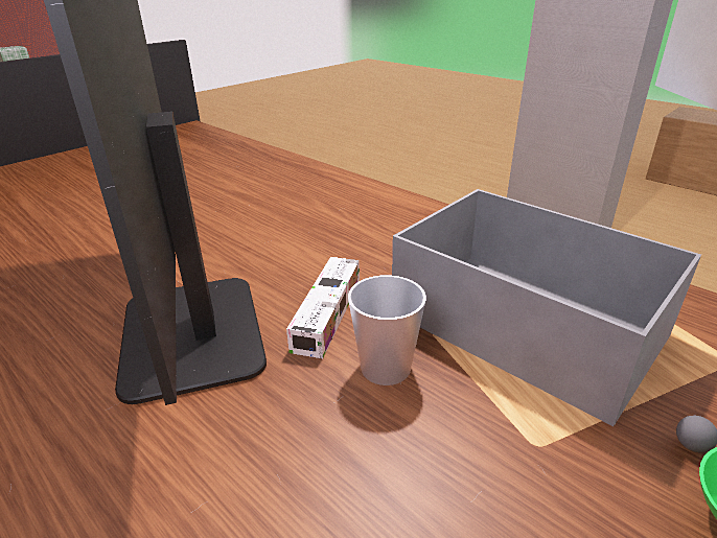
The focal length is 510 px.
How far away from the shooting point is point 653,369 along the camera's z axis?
598mm

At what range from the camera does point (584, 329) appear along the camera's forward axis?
19.87 inches

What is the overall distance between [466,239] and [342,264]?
201 mm

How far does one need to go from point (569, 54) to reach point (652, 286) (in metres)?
1.515

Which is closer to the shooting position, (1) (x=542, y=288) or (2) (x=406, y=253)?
(2) (x=406, y=253)

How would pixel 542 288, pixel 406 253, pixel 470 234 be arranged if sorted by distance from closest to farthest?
1. pixel 406 253
2. pixel 542 288
3. pixel 470 234

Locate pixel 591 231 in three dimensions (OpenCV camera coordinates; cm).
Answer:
(30.5, -4.9, 66.4)

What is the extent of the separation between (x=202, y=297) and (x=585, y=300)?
0.515m

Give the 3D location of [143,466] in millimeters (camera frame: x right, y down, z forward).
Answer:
(-209, 192, 497)

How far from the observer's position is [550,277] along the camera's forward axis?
28.87 inches

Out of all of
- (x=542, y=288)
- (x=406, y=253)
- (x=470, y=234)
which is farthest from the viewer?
(x=470, y=234)

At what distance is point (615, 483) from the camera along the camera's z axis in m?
0.471

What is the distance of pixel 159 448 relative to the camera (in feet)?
1.688

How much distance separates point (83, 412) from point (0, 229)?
0.575m

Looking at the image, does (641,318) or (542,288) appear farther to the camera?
(542,288)

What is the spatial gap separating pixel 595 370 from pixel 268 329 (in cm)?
39.5

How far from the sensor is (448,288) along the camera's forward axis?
610mm

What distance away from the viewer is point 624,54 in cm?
173.1

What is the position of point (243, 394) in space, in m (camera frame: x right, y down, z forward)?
(-0.130, 0.142, 0.576)

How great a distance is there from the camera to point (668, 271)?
24.28 inches

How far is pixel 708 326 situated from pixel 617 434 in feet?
0.856

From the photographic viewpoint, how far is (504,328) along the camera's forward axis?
0.575 meters
